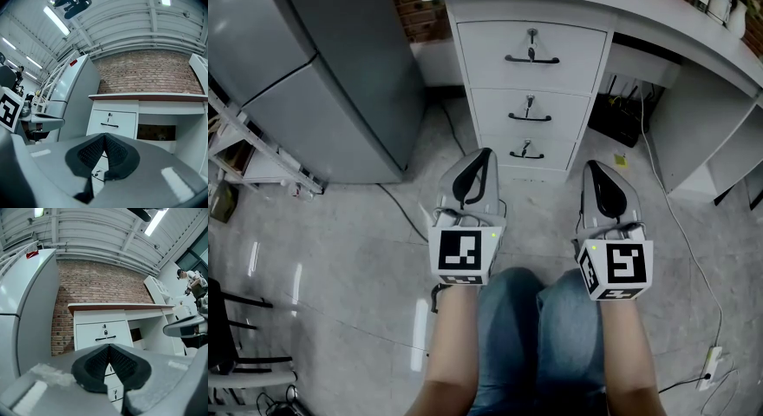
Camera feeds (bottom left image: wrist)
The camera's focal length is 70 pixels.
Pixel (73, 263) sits 52.1 inches from the camera.
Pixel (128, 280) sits 61.6 inches from the camera.
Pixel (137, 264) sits 67.0 inches from the camera.
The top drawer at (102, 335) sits 13.5 inches from the camera.
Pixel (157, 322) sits 24.9 inches from the camera.
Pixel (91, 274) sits 50.7 inches from the camera.
